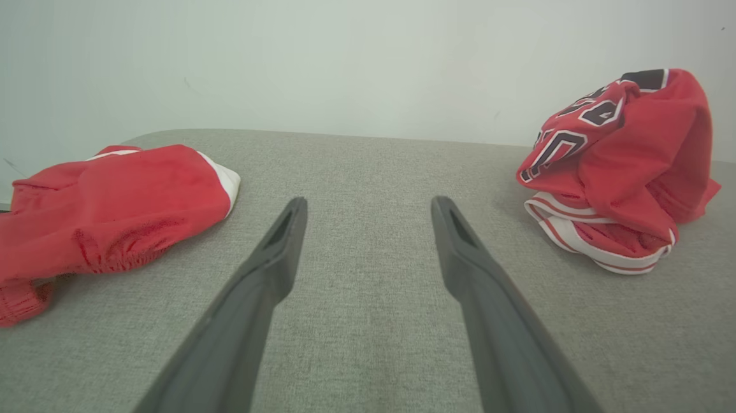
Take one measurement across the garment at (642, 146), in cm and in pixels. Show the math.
Physical size ≈ 15.3 cm
Edges: (556, 243), (699, 84)
Apparent size = sqrt((699 - 556)^2 + (243 - 84)^2) = 214 px
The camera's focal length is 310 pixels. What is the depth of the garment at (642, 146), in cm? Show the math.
Depth = focal length * physical size / apparent size = 310 * 15.3 / 214 = 22.2 cm
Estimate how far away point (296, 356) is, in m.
0.177
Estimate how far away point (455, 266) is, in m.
0.081
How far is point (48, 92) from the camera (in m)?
0.568
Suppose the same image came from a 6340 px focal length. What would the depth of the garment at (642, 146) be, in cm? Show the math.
Depth = focal length * physical size / apparent size = 6340 * 15.3 / 214 = 453.3 cm
